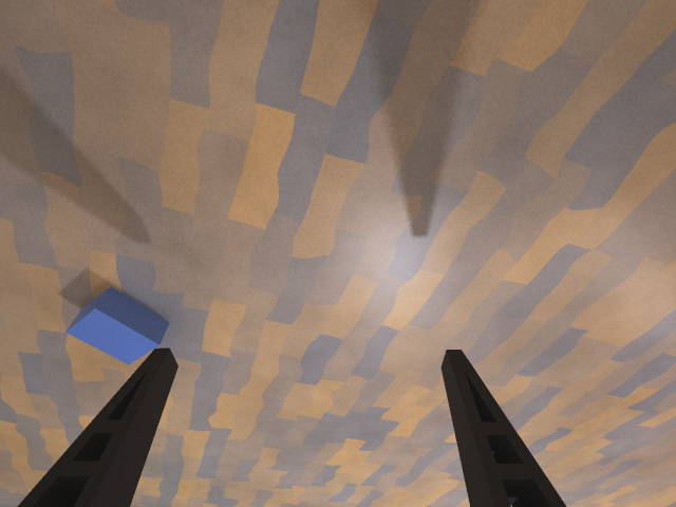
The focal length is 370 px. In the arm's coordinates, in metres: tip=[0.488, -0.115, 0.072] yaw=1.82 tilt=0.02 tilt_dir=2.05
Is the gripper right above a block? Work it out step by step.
Block: at (118, 326)
Going straight down, the gripper lands at: (312, 286)
Error right in the picture ≈ -0.073 m
Error up in the picture ≈ -0.008 m
Picture right, in the arm's axes = (cos(yaw), sin(yaw)) = (cos(1.82), sin(1.82)) = (-0.247, 0.969)
Picture up, in the arm's axes = (-sin(yaw), cos(yaw)) = (-0.969, -0.247)
Move = error right × picture right + error up × picture up = -0.073 × (-0.247, 0.969) + (-0.008) × (-0.969, -0.247) = (0.026, -0.069) m
Goal = tip + move = (0.488, -0.115) + (0.026, -0.069) = (0.514, -0.184) m
Distance to move = √(0.026² + (-0.069)²) = 0.074 m
Lined up (within 0.02 m)? 0.074 ≥ 0.02, so no
